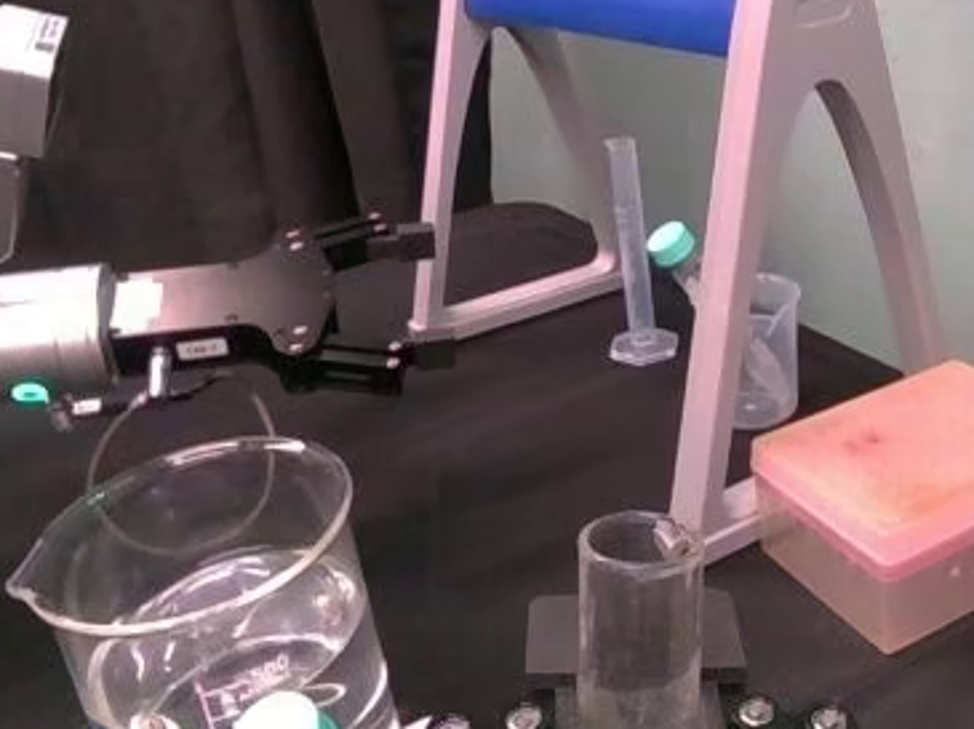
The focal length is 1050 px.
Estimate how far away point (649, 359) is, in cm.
62.8
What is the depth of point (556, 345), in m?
0.663
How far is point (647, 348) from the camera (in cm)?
63.3
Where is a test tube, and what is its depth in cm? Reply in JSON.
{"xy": [639, 682], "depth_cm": 14.5}
